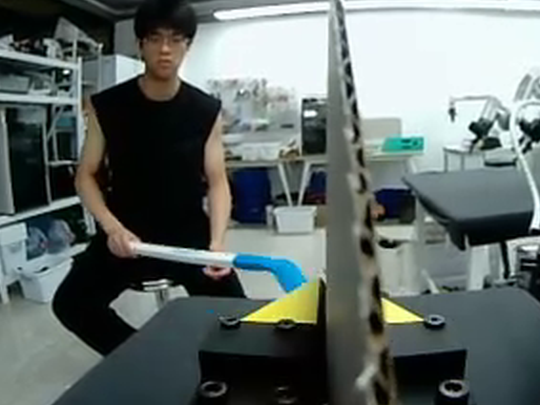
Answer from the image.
The depth of the spot at <98, 56> minus the depth of the spot at <203, 161> comes out to 2.4 meters.
The spot at <172, 310> is at a depth of 0.7 meters.
The distance from the camera to the spot at <147, 281> is 1.3 meters.
Depth-wise, of the spot at <71, 243> and the spot at <487, 21>, the nearer is the spot at <71, 243>.
